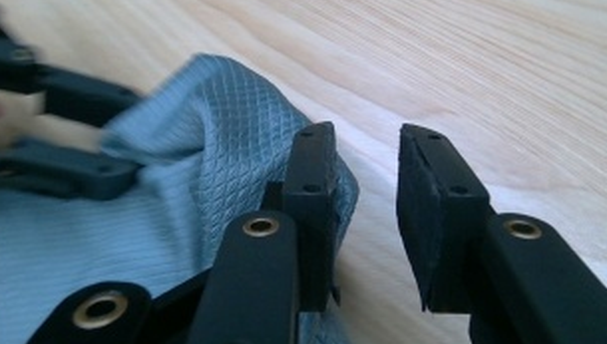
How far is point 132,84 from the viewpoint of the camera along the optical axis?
21.2cm

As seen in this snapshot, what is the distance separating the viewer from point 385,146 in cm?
16.7

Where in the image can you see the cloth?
[209, 138]

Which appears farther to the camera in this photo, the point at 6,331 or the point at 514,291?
the point at 6,331

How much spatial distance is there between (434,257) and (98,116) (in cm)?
16.0

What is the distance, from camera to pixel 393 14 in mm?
200

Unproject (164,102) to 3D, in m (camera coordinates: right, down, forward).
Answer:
(-0.049, -0.025, 0.155)

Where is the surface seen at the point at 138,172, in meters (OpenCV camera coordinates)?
(-0.059, 0.000, 0.160)

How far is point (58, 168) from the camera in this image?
154 millimetres

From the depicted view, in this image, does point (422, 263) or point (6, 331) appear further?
point (6, 331)

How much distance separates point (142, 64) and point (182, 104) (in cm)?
8.5

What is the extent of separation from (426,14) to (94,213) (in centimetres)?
16.5

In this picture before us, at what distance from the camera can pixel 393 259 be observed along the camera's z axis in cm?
14.6

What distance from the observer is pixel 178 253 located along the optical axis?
0.146m

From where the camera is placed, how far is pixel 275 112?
138mm

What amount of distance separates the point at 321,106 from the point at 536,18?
10.4 cm

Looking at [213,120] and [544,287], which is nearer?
[544,287]

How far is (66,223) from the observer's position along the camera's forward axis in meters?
0.170
